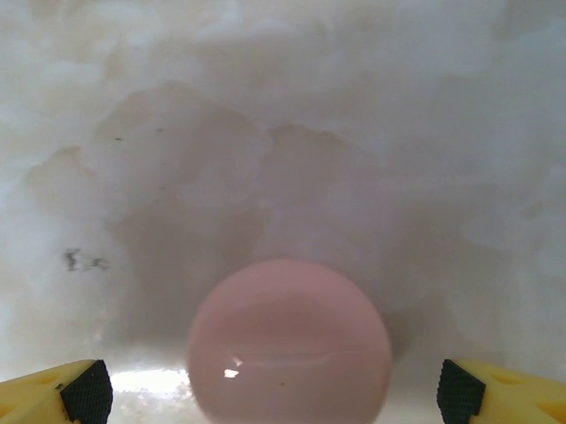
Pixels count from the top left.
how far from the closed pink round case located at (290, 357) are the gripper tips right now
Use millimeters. 9 millimeters
